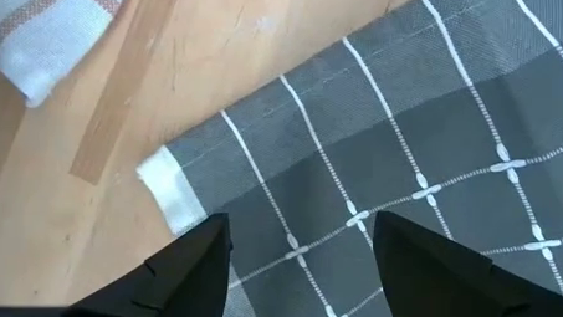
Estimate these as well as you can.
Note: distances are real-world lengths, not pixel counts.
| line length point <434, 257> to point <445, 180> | 10 cm |
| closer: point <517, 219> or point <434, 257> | point <434, 257> |
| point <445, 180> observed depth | 17 cm |
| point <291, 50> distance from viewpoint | 19 cm |
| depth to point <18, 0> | 17 cm |
